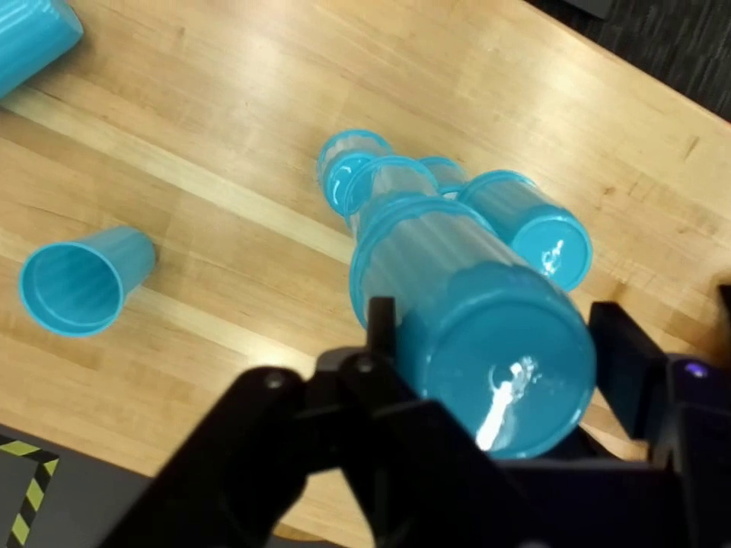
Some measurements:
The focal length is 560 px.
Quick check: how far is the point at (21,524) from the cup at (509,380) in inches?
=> The distance is about 85.9 in.
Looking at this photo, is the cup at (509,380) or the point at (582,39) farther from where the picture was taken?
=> The point at (582,39) lies farther out.
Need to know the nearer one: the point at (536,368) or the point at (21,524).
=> The point at (536,368), I think.
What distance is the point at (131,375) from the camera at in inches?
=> Roughly 22.7 in.
